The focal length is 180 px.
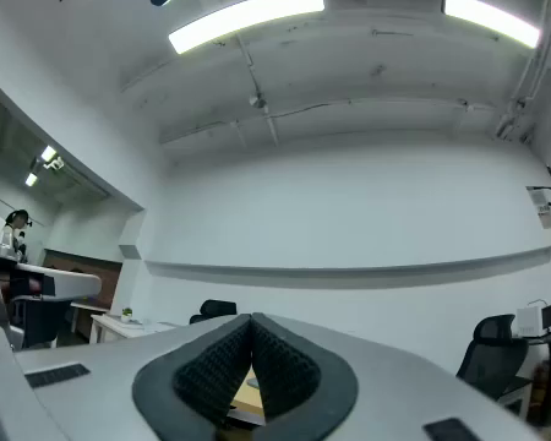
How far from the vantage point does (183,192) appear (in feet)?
7.811

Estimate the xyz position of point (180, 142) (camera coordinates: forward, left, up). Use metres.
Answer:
(2.421, 1.389, 1.179)

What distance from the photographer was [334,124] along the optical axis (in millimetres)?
2144

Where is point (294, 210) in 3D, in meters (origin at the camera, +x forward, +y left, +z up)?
(1.862, -0.191, 0.104)

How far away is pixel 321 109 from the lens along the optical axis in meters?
1.985

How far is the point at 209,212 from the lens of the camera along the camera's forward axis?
82.48 inches

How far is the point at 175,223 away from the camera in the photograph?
7.052ft

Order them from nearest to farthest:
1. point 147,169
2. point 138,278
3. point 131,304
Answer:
point 131,304
point 138,278
point 147,169

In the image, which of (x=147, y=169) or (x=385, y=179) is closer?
(x=385, y=179)

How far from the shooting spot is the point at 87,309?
157.0 centimetres

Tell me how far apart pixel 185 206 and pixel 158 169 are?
0.867 m

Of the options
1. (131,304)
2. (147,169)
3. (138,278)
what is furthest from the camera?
(147,169)

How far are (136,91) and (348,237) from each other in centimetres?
313.6

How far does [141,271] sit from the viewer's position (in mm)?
1952

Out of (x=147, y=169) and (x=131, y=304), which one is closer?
(x=131, y=304)

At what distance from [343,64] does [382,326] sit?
2604 mm

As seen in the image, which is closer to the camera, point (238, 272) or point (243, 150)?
point (238, 272)

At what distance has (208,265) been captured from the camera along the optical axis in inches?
69.99

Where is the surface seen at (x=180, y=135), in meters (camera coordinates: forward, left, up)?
(2.333, 1.348, 1.255)

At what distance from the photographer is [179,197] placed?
235.6cm

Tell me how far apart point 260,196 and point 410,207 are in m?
1.533

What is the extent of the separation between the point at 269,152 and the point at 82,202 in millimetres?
5295

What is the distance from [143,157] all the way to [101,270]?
213.7 cm
